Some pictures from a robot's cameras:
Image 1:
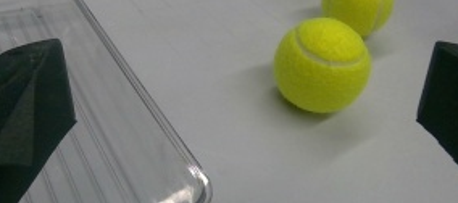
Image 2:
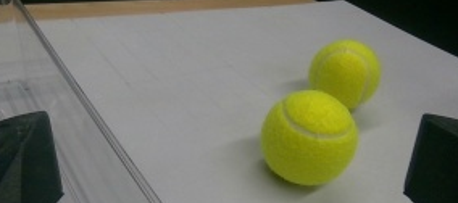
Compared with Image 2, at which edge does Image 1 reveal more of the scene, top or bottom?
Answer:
Bottom
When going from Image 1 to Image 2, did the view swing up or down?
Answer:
Up
